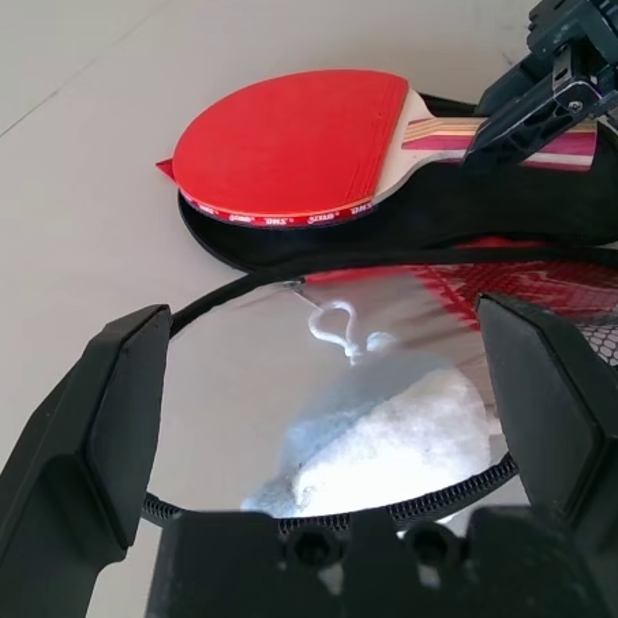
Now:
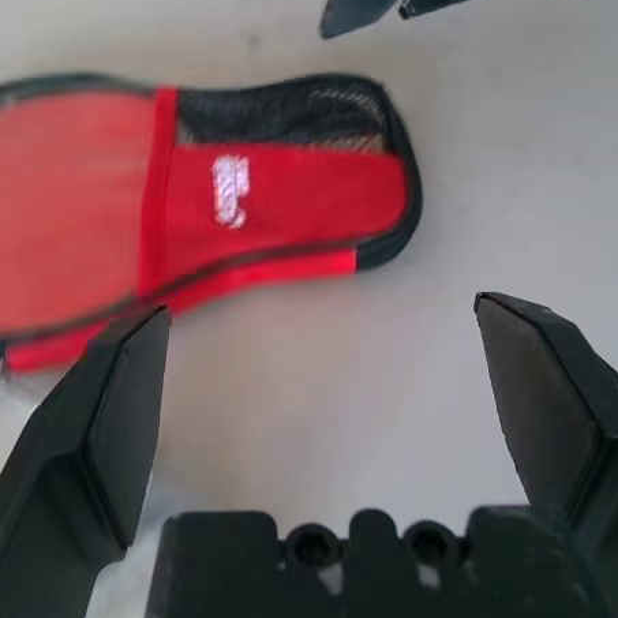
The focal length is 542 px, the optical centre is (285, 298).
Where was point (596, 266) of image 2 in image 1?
out of view
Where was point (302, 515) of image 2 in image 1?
[502, 453]
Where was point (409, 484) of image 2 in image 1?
hidden
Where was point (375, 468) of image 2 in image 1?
hidden
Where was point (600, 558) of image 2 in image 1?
on the gripper
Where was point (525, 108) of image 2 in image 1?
out of view
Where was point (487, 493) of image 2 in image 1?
out of view
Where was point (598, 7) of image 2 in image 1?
out of view
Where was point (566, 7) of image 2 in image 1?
out of view
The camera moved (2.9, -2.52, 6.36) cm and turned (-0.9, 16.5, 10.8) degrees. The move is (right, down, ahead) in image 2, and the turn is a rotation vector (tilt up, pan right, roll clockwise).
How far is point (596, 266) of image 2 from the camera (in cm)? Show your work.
Match in image 1: out of view, so can't triangulate
Estimated depth ~ 24.8 cm
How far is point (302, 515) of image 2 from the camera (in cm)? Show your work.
Match in image 1: (502, 453)
Lens distortion: small
Without the rotation = (502, 453) rotated by (0.9, -16.5, -10.8) degrees = (358, 407)
Shift in y = 407 - 515 = -108 px
Pixels from centre = 407 - 298 = 109 px
Depth = (focal length * move down - pixels from centre * move ahead) / shift = (542 * (-2.52) - 109 * 6.36) / (-108) = (-1365.84 - 693.24) / (-108) = -2059.08 / (-108) = 19.1 cm
